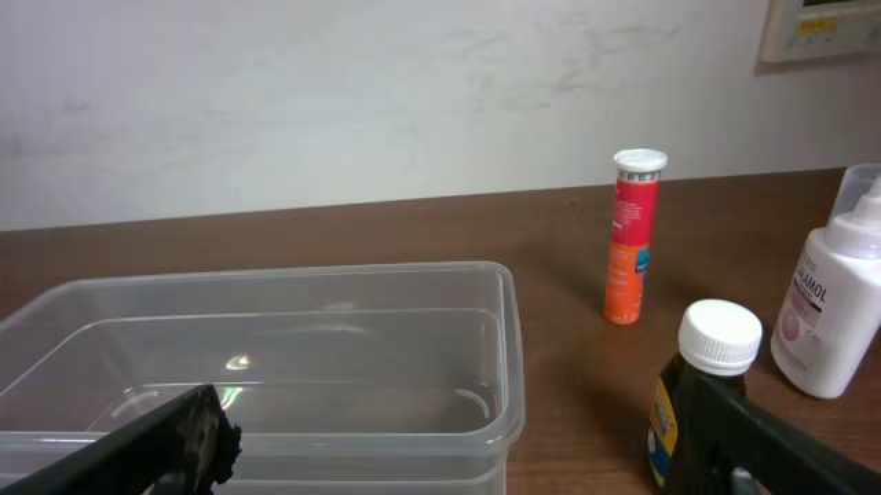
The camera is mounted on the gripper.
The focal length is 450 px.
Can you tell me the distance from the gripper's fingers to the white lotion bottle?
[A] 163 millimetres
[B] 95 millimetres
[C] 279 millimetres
C
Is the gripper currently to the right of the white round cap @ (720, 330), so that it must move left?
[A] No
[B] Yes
A
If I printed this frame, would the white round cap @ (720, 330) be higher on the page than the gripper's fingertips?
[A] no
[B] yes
B
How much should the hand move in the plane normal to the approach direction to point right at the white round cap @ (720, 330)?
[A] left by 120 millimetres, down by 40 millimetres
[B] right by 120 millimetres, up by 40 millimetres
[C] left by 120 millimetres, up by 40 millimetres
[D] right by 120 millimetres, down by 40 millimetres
D
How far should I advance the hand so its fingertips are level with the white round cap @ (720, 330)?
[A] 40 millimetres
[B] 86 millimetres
B
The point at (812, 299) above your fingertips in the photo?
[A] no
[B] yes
B
